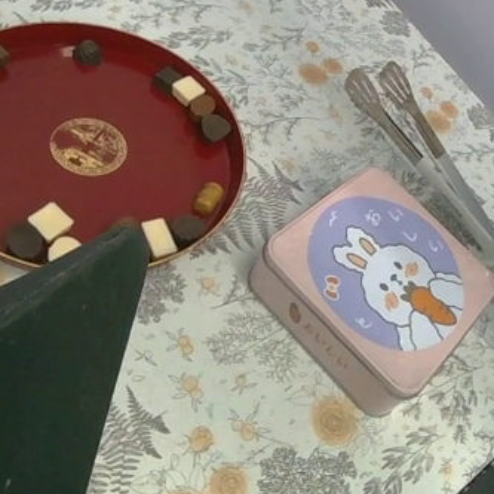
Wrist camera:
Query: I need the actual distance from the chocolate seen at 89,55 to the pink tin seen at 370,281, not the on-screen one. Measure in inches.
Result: 15 inches.
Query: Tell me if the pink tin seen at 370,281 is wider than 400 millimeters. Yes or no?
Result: No.
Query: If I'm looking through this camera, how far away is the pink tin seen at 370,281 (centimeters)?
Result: 58 centimeters.
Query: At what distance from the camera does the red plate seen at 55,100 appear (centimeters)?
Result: 63 centimeters.
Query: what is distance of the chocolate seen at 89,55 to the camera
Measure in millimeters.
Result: 671 millimeters.
